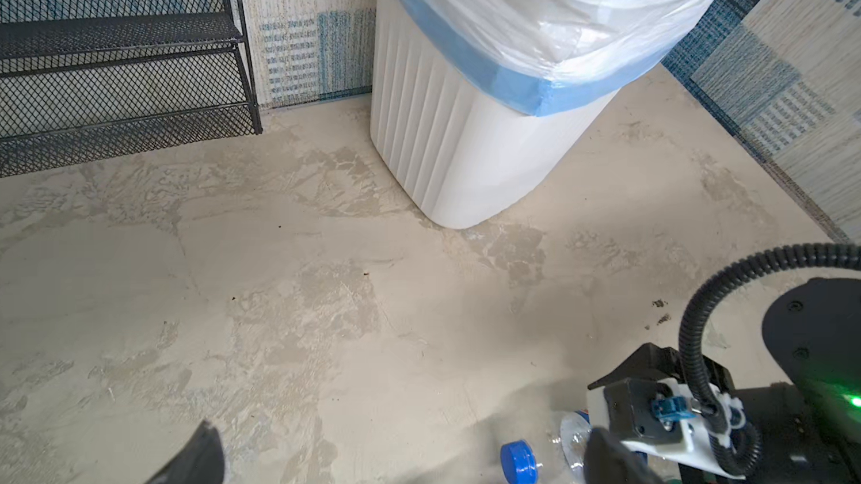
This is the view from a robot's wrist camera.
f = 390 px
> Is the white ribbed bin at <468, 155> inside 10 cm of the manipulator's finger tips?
no
